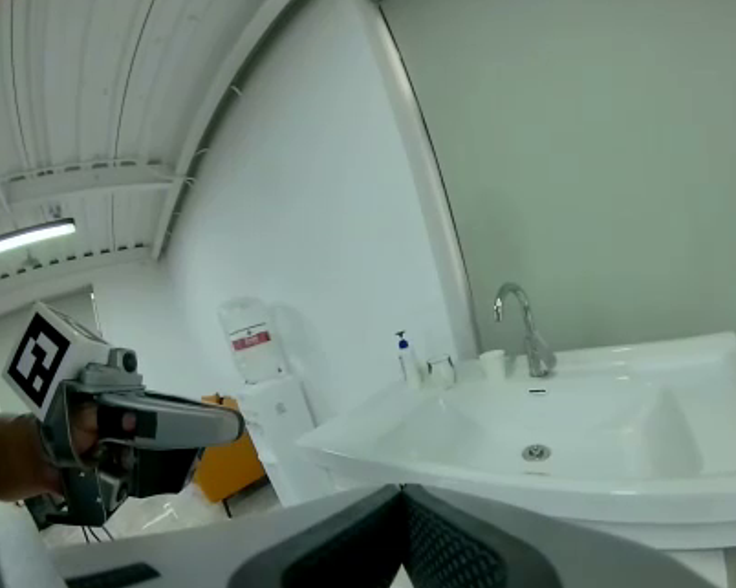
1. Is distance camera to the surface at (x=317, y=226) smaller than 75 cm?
No
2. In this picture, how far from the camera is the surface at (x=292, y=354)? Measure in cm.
155.4 cm
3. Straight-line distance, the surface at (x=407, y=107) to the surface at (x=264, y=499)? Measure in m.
2.433 m
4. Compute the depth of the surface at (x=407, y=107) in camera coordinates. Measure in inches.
40.2 in
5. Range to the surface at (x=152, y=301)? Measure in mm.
3569 mm
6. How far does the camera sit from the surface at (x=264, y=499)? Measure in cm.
160.9 cm
